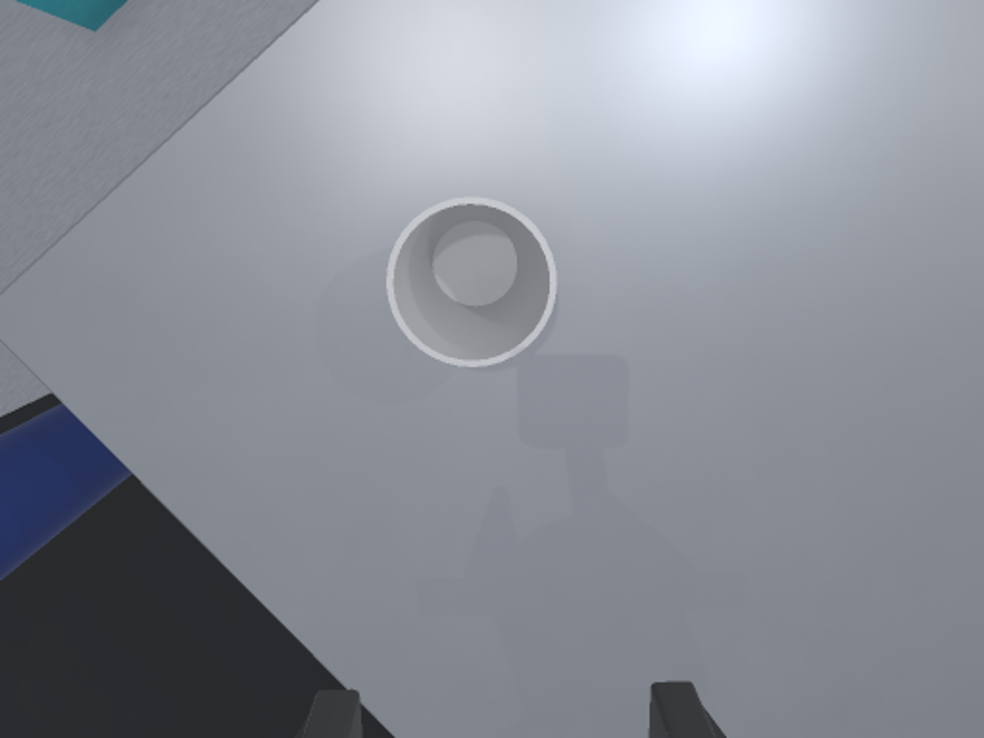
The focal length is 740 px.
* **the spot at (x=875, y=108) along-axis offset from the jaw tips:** 33 cm
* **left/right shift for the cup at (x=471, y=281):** Left by 1 cm
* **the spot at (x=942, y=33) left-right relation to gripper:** Right
